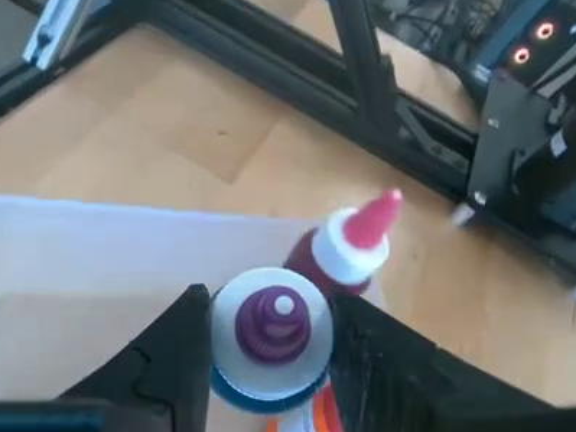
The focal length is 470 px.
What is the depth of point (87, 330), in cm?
23.1
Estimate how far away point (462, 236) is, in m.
0.35
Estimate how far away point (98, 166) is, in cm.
29.5
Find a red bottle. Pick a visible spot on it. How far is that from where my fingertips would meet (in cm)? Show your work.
Where the fingertips would meet: pixel (264, 323), depth ≈ 10.9 cm
Red bottle: pixel (341, 252), depth ≈ 17.6 cm
Ahead = object depth − fingertip depth = 17.6 − 10.9 = 6.7 cm
Right of the fingertips ≈ 3.5 cm
Down from the fingertips ≈ -1.5 cm
Total distance = √(ahead² + right² + down²) = √(6.7² + 3.5² + (-1.5)²) = 7.7 cm
